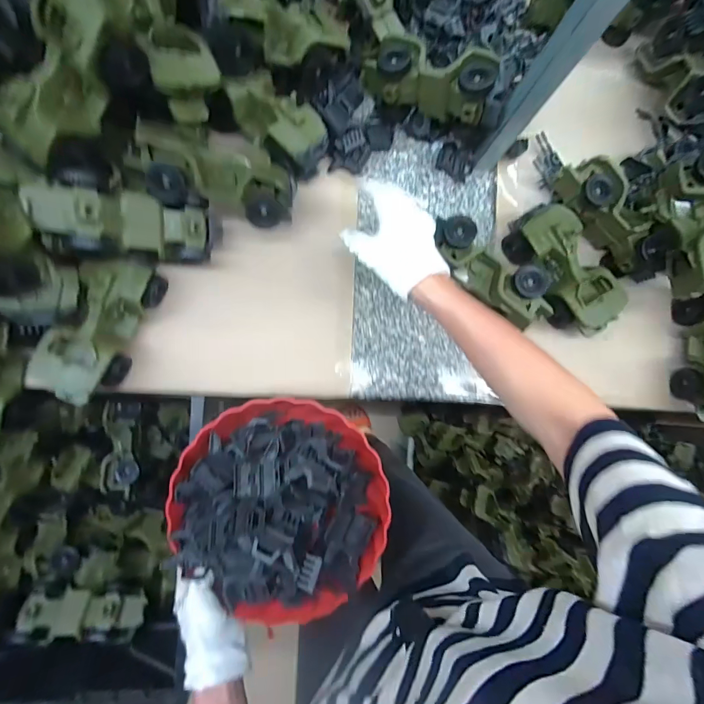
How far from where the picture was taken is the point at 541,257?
0.516 m

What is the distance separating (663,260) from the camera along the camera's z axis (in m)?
0.528

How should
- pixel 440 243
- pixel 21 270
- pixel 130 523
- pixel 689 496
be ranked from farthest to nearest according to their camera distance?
pixel 130 523, pixel 440 243, pixel 21 270, pixel 689 496

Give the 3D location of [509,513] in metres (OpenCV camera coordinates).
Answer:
(0.387, 0.396, 0.939)

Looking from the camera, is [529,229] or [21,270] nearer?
[21,270]

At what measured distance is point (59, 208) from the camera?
1.319 ft

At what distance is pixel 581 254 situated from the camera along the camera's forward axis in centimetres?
61.1

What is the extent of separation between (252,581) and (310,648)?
28.0 cm

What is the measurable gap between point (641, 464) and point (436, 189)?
1.530 ft

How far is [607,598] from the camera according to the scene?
0.802 ft

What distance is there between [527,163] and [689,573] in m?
0.571

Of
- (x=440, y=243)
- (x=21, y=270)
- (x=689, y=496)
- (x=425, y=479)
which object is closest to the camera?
(x=689, y=496)

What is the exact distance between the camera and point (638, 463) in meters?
0.270

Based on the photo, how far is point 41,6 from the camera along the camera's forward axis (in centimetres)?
35.2

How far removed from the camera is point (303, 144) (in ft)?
1.625

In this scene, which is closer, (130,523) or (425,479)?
(130,523)

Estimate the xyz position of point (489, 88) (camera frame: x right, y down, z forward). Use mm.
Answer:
(172, -329, 478)

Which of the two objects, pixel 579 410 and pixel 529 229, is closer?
pixel 579 410

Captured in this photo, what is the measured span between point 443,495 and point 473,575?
514 mm

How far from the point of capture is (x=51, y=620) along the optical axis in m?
0.604

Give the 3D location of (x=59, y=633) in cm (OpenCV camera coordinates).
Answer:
(-45.8, 44.2, 60.0)

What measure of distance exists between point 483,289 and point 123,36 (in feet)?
1.583

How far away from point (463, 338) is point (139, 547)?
0.734 metres
